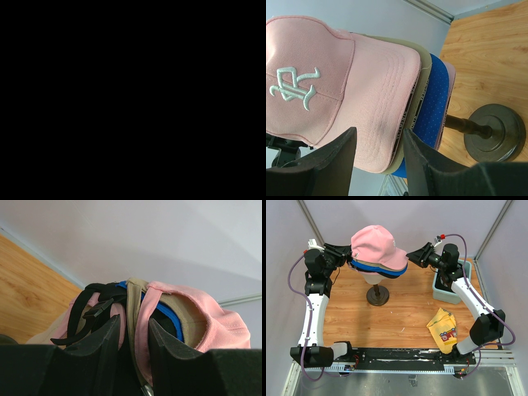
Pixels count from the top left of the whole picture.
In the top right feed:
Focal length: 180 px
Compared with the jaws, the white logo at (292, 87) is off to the left.
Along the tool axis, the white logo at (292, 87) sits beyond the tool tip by 4.9 centimetres.
